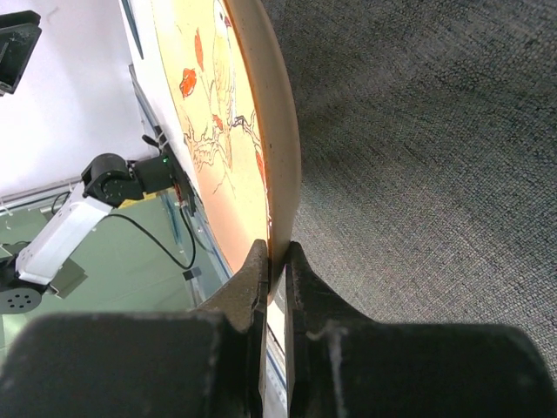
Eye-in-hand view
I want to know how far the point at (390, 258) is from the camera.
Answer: The camera is 17.0 centimetres from the point at (390, 258).
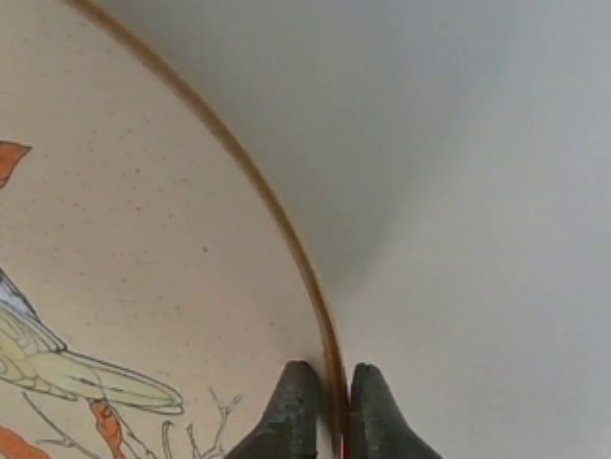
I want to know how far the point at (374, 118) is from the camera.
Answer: The camera is 14.3 centimetres from the point at (374, 118).
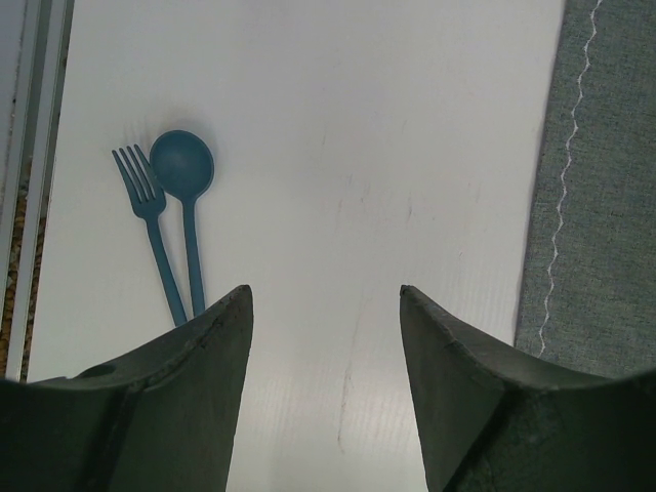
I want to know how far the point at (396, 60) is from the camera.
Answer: The camera is 27.9 centimetres from the point at (396, 60).
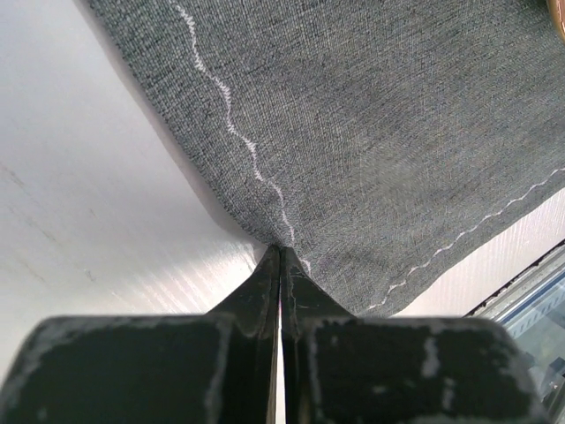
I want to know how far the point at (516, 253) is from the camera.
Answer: The camera is 29.0 centimetres from the point at (516, 253).
